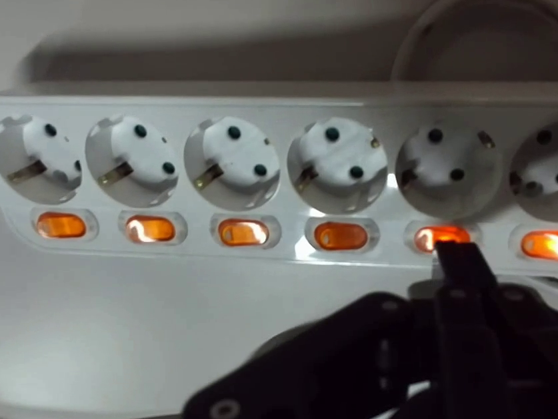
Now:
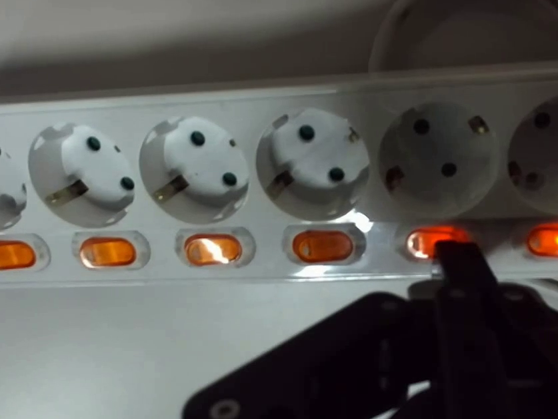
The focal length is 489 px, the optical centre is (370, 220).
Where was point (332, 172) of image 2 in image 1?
[352, 170]
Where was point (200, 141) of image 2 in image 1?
[236, 135]
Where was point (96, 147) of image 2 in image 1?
[142, 134]
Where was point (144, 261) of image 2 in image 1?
[181, 238]
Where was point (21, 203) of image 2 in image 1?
[73, 179]
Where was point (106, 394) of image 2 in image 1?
[135, 348]
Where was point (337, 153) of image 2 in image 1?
[358, 154]
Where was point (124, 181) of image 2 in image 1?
[165, 166]
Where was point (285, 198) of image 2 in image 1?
[310, 192]
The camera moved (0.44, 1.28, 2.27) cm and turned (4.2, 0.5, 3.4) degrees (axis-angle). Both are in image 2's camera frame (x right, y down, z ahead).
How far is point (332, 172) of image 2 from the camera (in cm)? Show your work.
In image 1: (352, 170)
Lens distortion: small
Without the rotation = (352, 170) rotated by (-4.2, -0.5, -3.4) degrees = (346, 207)
Disparity in y = 207 - 172 = 35 px
Pixels from centre = 207 - 220 = -13 px
Depth = (focal length * move down - pixels from centre * move ahead) / disparity = (489 * 1.28 - (-13) * 2.27) / 35 = (625.92 - (-29.51)) / 35 = 655.43 / 35 = 18.7 cm
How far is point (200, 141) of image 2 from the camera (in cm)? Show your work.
In image 1: (236, 135)
Lens distortion: small
Without the rotation = (236, 135) rotated by (-4.2, -0.5, -3.4) degrees = (229, 179)
Disparity in y = 179 - 141 = 38 px
Pixels from centre = 179 - 220 = -41 px
Depth = (focal length * move down - pixels from centre * move ahead) / disparity = (489 * 1.28 - (-41) * 2.27) / 38 = (625.92 - (-93.07)) / 38 = 718.99 / 38 = 18.9 cm
